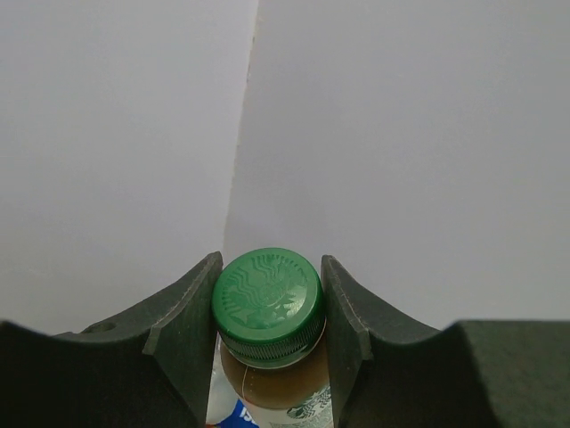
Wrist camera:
<question>the depth at the surface at column 438, row 249? Round it.</question>
<answer>Around 0.44 metres.</answer>
<question>How far off is the surface at column 374, row 52 from whoever took this picture? Round it.</question>
<answer>Around 0.40 metres.</answer>
<question>Is the surface at column 425, row 176 nearer to the point the photo was taken from than the surface at column 401, row 325?</question>
<answer>Nope.</answer>
